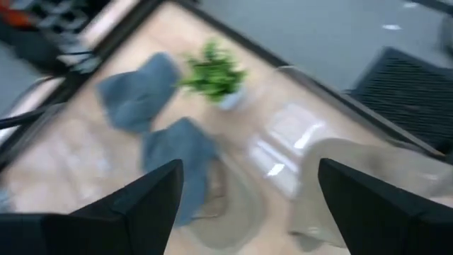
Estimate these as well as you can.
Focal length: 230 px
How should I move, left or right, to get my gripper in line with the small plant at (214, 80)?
left
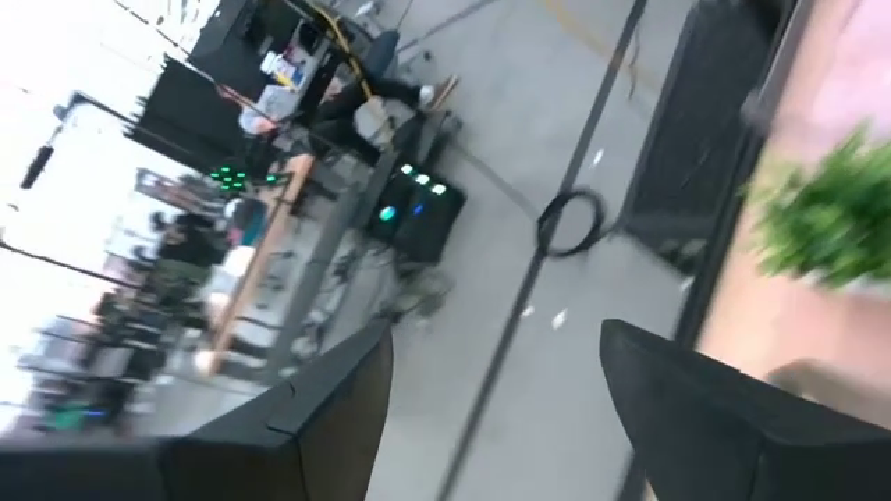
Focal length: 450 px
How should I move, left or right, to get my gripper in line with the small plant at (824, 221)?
right
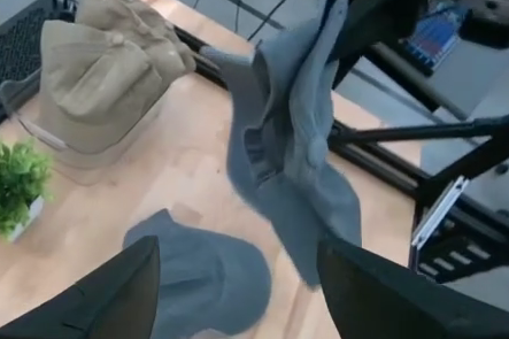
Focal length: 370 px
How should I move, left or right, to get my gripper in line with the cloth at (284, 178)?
right
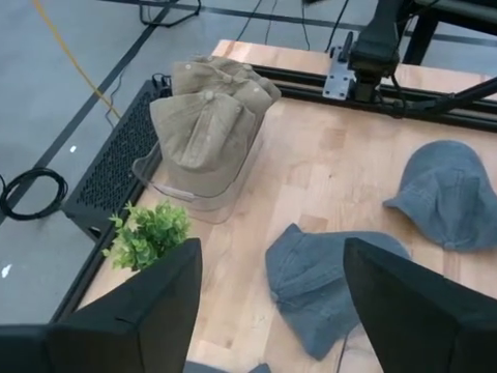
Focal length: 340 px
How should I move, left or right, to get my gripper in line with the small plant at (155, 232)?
left
